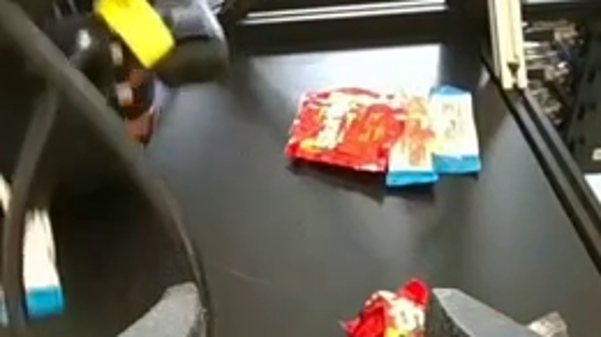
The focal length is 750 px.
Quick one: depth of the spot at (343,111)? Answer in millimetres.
557 millimetres

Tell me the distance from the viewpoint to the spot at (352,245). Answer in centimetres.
47.7 centimetres

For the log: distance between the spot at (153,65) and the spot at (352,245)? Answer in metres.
0.210 metres

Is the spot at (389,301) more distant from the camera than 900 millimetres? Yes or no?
No

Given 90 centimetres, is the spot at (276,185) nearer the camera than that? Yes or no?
Yes

